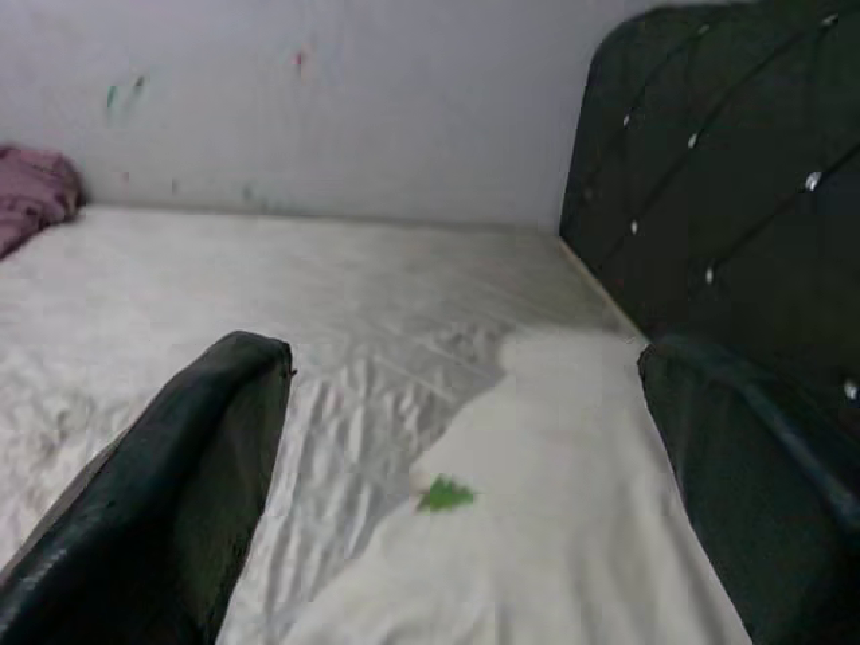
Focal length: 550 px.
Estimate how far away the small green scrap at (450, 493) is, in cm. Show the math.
Actual span ≈ 4.0 cm
Edges: (425, 493), (473, 493)
Span in the image = 473 − 425 = 48 px
Distance from the camera = focal length × actual span ÷ span in the image = 550 × 4.0 ÷ 48 = 45.8 cm
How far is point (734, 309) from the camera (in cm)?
75.0
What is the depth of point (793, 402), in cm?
7.2
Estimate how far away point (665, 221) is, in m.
0.926
